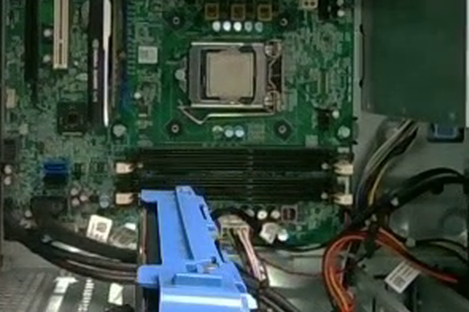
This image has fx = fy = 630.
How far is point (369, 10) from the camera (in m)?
0.437
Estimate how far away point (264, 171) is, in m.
0.433
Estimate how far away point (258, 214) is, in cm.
42.5
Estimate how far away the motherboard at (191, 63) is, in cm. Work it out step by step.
Actual size ≈ 24.1 cm
Endpoints: (3, 63), (352, 63)
Apparent size = 352 − 3 = 349 px
Depth = focal length × actual size / apparent size = 630 × 24.1 / 349 = 43.5 cm
